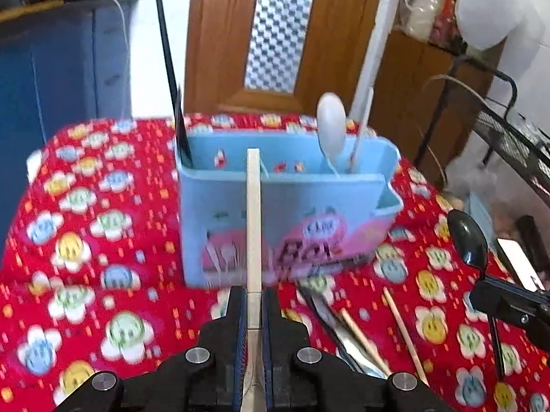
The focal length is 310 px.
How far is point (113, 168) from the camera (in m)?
0.344
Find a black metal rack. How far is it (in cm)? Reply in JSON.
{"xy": [513, 151], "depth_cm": 35.9}
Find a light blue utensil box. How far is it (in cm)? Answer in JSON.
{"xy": [325, 223], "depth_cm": 22.2}
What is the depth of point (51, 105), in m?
0.729
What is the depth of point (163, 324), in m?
0.208
